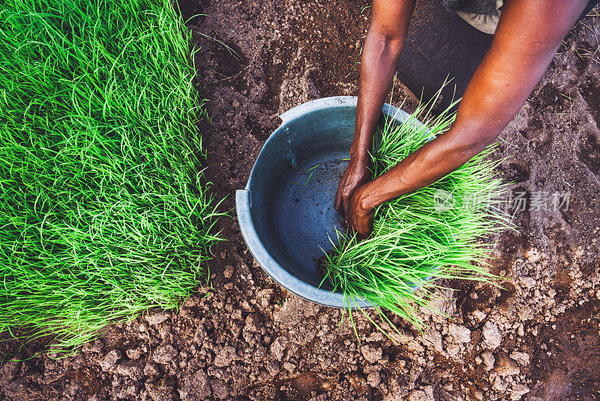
depth reading for the basin handle @ <317, 107> (centimetres): 60.3
distance from camera to the bundle of seedlings @ <420, 227> (centimetres): 59.7
est. distance the basin handle @ <317, 107> to the bundle of seedlings @ <420, 227> (centimetres): 24.3
est. distance the spot at <514, 149> to the spot at <550, 238> (centimetres): 19.0
nearer the camera, the spot at <514, 149> or the spot at <359, 338>: spot at <359, 338>
viewer distance to the spot at <301, 316> (centimetres): 68.8
